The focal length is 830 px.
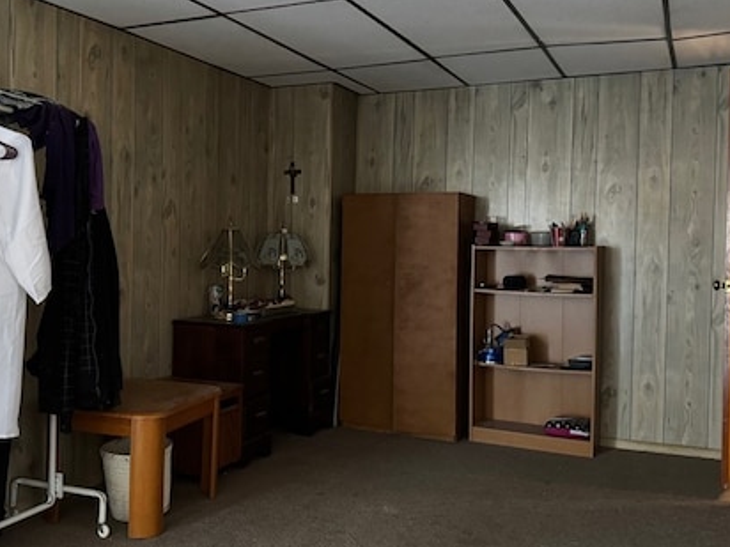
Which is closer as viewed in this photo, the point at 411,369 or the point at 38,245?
the point at 38,245

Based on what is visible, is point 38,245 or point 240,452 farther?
point 240,452

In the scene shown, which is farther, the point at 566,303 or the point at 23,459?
the point at 566,303

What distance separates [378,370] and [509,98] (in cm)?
199

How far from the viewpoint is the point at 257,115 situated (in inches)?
217

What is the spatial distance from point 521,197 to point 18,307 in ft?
11.8

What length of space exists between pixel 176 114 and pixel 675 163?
3.01 metres

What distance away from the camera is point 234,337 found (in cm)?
443

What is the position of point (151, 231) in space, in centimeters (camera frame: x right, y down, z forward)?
(-115, -23, 438)

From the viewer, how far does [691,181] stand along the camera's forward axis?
5176mm

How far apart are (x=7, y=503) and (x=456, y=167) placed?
11.6ft

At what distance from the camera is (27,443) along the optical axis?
358 centimetres

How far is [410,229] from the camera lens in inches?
214

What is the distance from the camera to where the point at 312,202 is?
221 inches

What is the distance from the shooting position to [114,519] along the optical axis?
3598 mm

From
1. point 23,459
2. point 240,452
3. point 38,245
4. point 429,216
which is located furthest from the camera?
point 429,216

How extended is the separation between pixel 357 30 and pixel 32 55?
5.16 ft

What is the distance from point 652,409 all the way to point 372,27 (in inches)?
115

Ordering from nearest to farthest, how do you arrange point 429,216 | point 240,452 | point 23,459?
point 23,459 < point 240,452 < point 429,216

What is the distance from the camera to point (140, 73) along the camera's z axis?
4252 millimetres

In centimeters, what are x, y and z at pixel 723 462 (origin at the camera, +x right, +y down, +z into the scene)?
(168, 89, 413)

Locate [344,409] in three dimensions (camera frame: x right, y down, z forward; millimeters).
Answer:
(-142, 912, 5613)

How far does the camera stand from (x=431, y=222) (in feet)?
17.6
